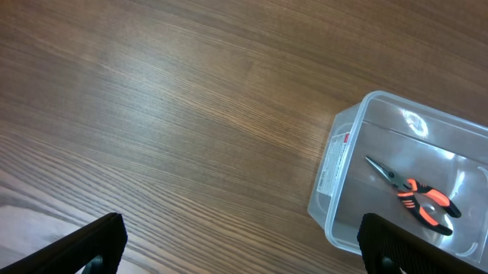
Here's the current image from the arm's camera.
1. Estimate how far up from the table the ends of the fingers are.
0.266 m.
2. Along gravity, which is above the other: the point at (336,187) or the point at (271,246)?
The point at (336,187).
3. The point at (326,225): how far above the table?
0.095 m.
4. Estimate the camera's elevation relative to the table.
0.363 m.
